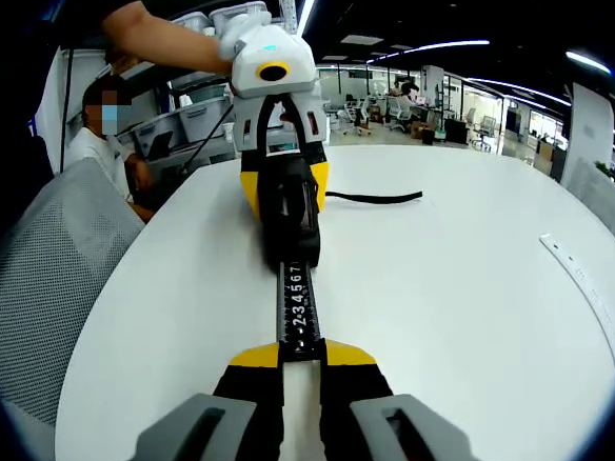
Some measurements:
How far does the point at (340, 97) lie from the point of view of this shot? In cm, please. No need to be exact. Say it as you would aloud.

Four hundred ninety-nine centimetres.

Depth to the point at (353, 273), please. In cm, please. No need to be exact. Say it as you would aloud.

Eighteen centimetres.

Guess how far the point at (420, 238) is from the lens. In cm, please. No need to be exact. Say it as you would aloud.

Twenty-one centimetres.

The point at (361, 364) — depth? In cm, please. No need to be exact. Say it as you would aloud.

Eight centimetres.

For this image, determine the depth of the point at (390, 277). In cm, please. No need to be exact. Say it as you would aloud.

Seventeen centimetres.

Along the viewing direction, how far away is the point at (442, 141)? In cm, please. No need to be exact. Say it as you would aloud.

Three hundred sixty-eight centimetres.

